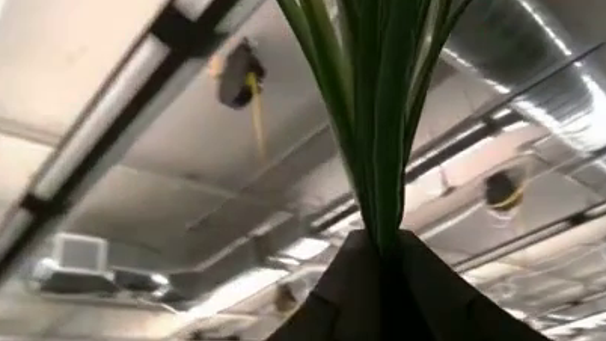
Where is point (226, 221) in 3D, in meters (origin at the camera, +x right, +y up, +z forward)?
(-0.598, -0.405, 3.939)

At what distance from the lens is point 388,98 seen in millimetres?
95

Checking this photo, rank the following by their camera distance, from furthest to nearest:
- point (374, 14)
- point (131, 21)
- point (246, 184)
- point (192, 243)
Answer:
1. point (192, 243)
2. point (246, 184)
3. point (131, 21)
4. point (374, 14)

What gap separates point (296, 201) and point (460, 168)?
1309 millimetres

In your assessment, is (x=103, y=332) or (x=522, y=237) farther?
(x=103, y=332)

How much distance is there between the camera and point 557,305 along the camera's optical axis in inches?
159.59

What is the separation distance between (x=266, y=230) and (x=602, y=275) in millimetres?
2786

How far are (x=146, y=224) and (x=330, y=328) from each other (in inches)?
152.28

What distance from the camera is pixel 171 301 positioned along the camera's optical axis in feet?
14.146

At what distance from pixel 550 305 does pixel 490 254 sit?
0.782 meters

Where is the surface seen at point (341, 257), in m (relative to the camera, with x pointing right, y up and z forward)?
(0.007, -0.016, 0.088)

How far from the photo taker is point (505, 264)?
12.978 feet

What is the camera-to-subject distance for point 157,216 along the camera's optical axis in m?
3.667

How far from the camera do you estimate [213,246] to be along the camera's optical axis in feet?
13.913

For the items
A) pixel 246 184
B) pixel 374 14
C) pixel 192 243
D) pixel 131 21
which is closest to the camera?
pixel 374 14

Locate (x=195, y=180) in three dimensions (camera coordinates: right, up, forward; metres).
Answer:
(-0.734, -0.069, 3.412)

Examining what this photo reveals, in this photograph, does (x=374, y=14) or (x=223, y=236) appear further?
(x=223, y=236)

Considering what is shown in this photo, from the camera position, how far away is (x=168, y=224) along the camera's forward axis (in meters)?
3.798

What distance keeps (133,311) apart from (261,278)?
1310 millimetres

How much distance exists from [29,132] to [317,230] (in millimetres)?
2094

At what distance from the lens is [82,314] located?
4310mm

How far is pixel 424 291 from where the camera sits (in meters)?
0.074

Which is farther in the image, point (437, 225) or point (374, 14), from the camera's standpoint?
point (437, 225)
